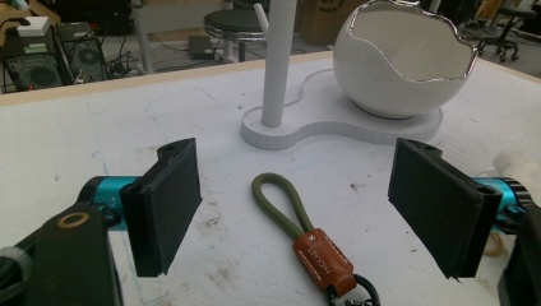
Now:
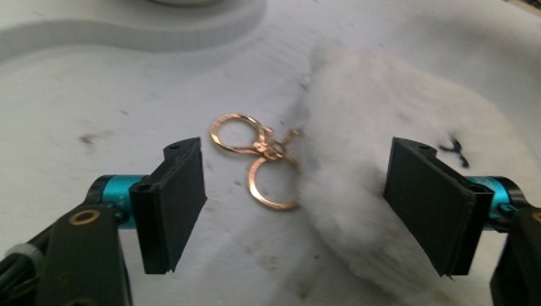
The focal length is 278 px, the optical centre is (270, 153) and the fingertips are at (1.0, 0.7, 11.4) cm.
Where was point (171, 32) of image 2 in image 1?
[387, 133]
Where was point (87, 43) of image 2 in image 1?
[337, 134]
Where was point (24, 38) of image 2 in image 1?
[313, 129]
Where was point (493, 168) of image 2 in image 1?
out of view
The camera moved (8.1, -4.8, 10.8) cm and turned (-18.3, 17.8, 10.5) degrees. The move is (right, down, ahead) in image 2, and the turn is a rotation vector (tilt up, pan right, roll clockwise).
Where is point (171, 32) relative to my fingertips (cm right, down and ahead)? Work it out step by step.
Same point in image 1: (387, 133)
Lens distortion: small
With the camera's turn undone = (387, 133) rotated by (18.3, -17.8, -10.5) degrees = (286, 29)
Shift in x = 286 - 171 = 115 px
Pixels from centre = 286 - 270 = 16 px
Depth = (focal length * move right - pixels from centre * move ahead) / shift = (278 * 8.1 - 16 * 10.8) / 115 = (2251.8 - 172.8) / 115 = 2079 / 115 = 18.1 cm
Right of the camera = (x - centre x) * depth / focal length = (171 - 270) * 18.1 / 278 = -6.4 cm
Down from the camera = (y - centre y) * depth / focal length = (32 - 153) * 18.1 / 278 = -7.9 cm
From the fingertips = (right, down, depth) - fingertips = (-6.4, -7.9, 18.1) - (1.0, 0.7, 11.4) = (-7.4, -8.6, 6.7) cm
Would the fingertips close on that exact spot? no
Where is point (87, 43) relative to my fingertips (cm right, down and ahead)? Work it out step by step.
Same point in image 1: (337, 134)
Lens distortion: small
With the camera's turn undone = (337, 134) rotated by (18.3, -17.8, -10.5) degrees = (237, 36)
Shift in x = 237 - 87 = 150 px
Pixels from centre = 237 - 270 = -33 px
Depth = (focal length * move right - pixels from centre * move ahead) / shift = (278 * 8.1 - (-33) * 10.8) / 150 = (2251.8 - (-356.4)) / 150 = 2608.2 / 150 = 17.4 cm
Right of the camera = (x - centre x) * depth / focal length = (87 - 270) * 17.4 / 278 = -11.5 cm
Down from the camera = (y - centre y) * depth / focal length = (43 - 153) * 17.4 / 278 = -6.9 cm
From the fingertips = (right, down, depth) - fingertips = (-11.5, -6.9, 17.4) - (1.0, 0.7, 11.4) = (-12.5, -7.6, 6.0) cm
Would the fingertips close on that exact spot? no
